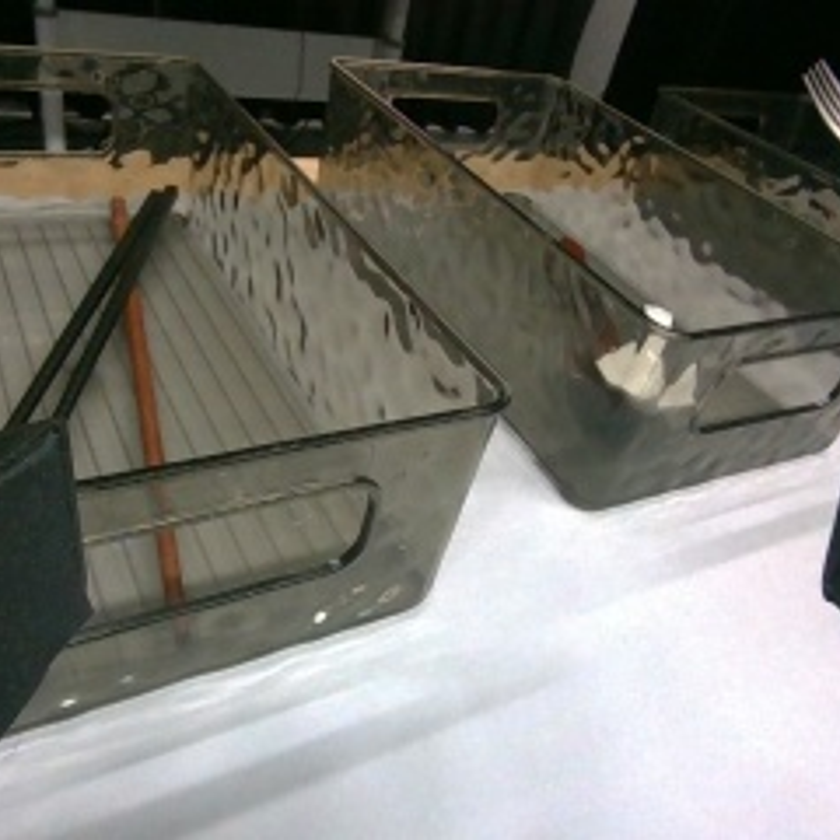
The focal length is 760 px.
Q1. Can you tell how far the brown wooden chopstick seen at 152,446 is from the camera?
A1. ~248 mm

